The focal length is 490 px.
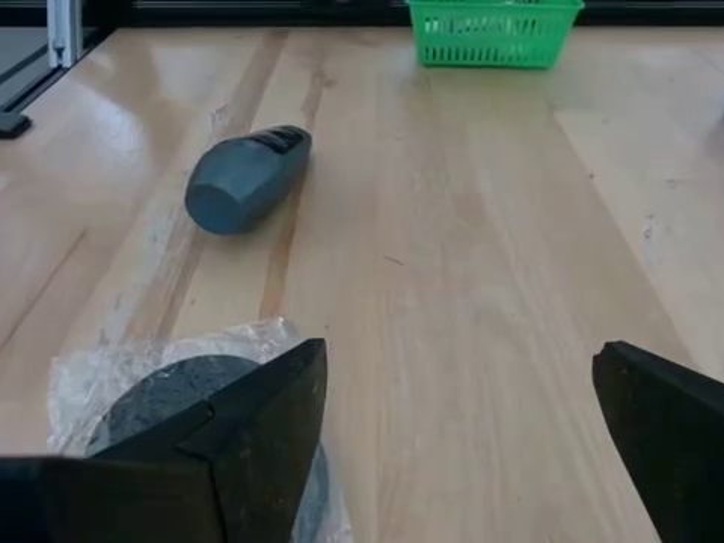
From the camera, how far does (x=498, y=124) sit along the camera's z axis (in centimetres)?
35.8

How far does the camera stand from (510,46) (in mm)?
414

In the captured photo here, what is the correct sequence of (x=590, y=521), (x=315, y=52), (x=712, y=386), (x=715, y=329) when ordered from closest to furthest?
1. (x=712, y=386)
2. (x=590, y=521)
3. (x=715, y=329)
4. (x=315, y=52)

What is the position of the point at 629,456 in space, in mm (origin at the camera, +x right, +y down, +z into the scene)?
(50, 35, 87)

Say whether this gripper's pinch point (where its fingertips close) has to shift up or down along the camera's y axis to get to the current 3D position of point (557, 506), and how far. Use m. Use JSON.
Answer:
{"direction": "down", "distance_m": 0.062}

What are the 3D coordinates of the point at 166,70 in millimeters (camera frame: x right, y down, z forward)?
(-170, -177, 449)

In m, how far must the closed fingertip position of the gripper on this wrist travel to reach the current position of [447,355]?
0.106

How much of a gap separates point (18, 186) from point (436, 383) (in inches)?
11.28

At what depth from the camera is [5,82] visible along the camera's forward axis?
43.8 cm

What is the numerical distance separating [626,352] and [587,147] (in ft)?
0.923

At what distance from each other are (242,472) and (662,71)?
50.1 cm

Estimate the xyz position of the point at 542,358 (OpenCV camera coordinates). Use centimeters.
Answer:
(7.9, 3.8, 20.7)

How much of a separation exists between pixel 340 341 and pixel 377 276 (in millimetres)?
44

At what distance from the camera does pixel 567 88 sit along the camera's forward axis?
399 mm

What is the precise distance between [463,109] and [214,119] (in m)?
0.189

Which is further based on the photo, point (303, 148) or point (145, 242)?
point (303, 148)

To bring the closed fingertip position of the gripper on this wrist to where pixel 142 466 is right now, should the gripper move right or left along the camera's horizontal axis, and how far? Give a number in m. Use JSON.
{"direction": "left", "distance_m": 0.042}

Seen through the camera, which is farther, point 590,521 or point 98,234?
point 98,234

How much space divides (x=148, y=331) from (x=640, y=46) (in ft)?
1.674

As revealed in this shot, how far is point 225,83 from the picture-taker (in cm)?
42.5

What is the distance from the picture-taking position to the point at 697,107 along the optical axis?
1.210 ft

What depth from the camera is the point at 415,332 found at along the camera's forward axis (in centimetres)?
22.1

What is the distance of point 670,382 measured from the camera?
0.076 metres

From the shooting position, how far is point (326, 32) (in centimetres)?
51.4

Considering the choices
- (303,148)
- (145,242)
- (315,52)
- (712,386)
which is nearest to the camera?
(712,386)

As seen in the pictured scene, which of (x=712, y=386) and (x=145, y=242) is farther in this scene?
(x=145, y=242)

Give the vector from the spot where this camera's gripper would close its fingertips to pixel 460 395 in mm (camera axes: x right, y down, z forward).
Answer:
(19, 31, 89)
